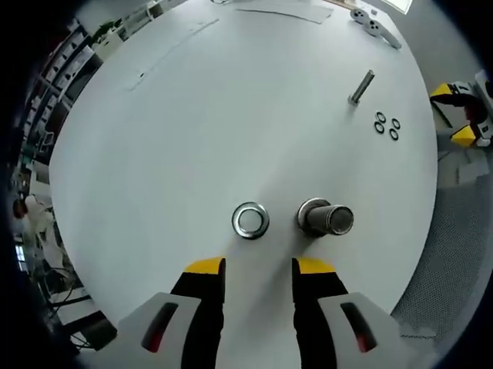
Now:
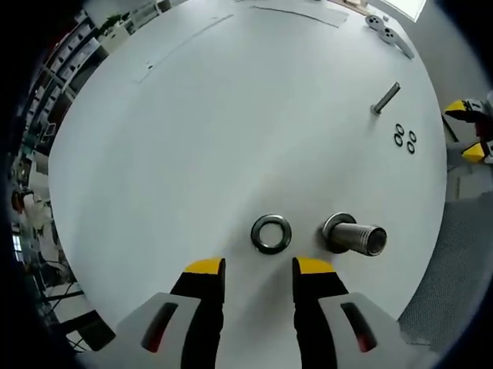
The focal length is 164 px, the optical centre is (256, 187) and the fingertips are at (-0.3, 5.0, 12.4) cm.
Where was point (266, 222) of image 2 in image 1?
[245, 210]
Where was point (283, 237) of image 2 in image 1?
[262, 223]
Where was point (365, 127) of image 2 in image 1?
[343, 117]
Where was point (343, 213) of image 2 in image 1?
[319, 199]
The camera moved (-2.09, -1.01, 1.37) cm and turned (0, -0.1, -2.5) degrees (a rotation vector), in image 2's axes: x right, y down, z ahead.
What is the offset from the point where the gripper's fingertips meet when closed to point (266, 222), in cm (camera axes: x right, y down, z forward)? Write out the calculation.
Same point in image 1: (245, 210)
Lens distortion: small
Without the rotation = (245, 210) rotated by (0, 0.1, 2.5) degrees = (244, 210)
Disparity in x = 244 - 266 = -22 px
Pixels from centre = 244 - 256 = -12 px
Depth = (focal length * move right - pixels from centre * move ahead) / disparity = (164 * (-2.09) - (-12) * 1.37) / (-22) = (-342.76 - (-16.44)) / (-22) = -326.32 / (-22) = 14.8 cm
Right of the camera = (x - centre x) * depth / focal length = (266 - 256) * 14.8 / 164 = 0.9 cm
Down from the camera = (y - centre y) * depth / focal length = (222 - 187) * 14.8 / 164 = 3.2 cm
From the fingertips = (right, down, depth) - fingertips = (0.9, 3.2, 14.8) - (-0.3, 5.0, 12.4) = (1.2, -1.8, 2.4) cm
Between the fingers? no
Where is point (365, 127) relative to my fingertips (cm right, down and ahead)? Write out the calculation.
Same point in image 1: (343, 117)
Lens distortion: too large to triangulate
Estimated depth ~ 15.9 cm
Right of the camera ~ 13.5 cm
Down from the camera ~ -7.3 cm
From the fingertips = (right, down, depth) - fingertips = (13.5, -7.3, 15.9) - (-0.3, 5.0, 12.4) = (13.8, -12.3, 3.5) cm
Between the fingers? no
